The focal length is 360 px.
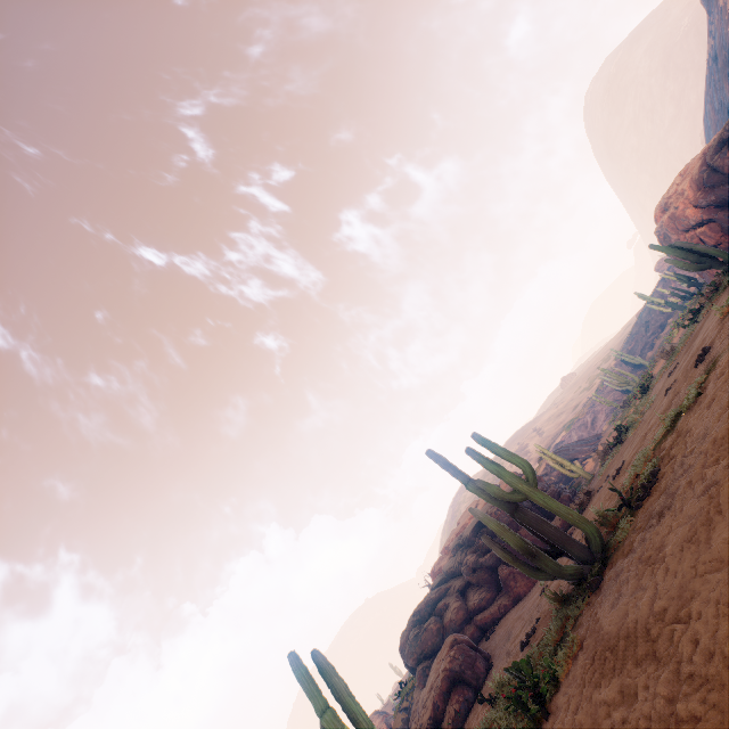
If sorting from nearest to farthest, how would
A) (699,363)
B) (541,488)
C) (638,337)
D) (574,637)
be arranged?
(574,637) → (699,363) → (541,488) → (638,337)

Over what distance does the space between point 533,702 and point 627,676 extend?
1.96 m

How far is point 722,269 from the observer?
14578 millimetres

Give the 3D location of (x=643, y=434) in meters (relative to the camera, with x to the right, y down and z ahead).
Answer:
(8.27, 2.08, 10.83)

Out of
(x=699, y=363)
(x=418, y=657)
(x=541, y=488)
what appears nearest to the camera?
(x=699, y=363)

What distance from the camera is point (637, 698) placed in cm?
280

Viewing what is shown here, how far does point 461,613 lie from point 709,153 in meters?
27.6

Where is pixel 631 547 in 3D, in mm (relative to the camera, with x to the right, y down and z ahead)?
(3945, 2700, 5383)

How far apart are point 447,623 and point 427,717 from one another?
19.1 ft

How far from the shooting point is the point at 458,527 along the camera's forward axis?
22781 mm

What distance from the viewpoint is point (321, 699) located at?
6.92 metres

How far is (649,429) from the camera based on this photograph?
10.2 meters

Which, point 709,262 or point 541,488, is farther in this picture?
point 541,488

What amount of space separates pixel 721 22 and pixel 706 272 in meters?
45.8

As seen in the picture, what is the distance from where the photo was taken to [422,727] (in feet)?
37.4

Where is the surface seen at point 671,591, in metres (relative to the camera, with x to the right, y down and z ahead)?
(2.77, 2.05, 3.29)

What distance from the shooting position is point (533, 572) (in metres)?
6.90

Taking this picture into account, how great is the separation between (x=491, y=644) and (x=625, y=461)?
8622 mm

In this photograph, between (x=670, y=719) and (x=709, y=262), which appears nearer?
(x=670, y=719)

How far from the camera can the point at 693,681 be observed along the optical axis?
2.28 m

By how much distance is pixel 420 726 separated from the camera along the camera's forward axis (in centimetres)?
1151

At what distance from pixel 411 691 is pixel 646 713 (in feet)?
72.1

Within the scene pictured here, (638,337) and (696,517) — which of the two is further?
(638,337)
